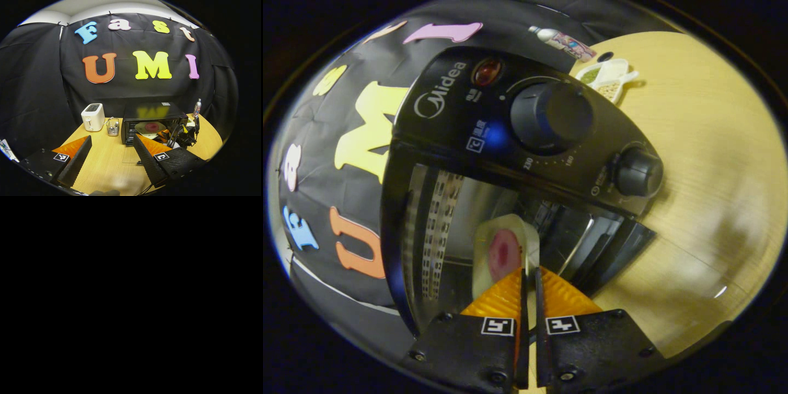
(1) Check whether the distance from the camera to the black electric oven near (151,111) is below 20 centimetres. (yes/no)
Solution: no
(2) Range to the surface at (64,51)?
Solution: 52.8 centimetres
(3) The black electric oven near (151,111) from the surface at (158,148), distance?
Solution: 32.8 centimetres
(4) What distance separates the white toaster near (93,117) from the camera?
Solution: 45.9 centimetres
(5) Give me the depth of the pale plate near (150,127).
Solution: 45.3 centimetres
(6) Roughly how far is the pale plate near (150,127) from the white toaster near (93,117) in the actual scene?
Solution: 33.7 centimetres
